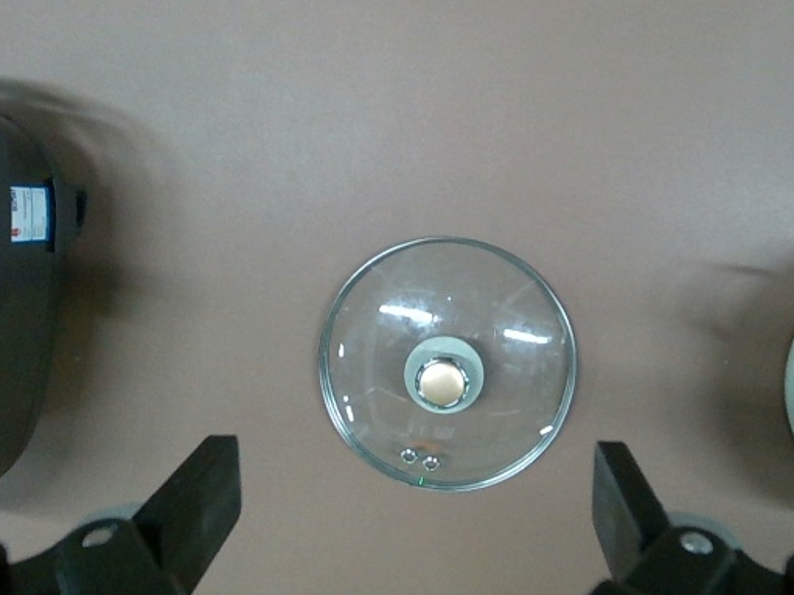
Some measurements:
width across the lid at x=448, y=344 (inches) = 9
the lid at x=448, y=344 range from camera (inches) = 21
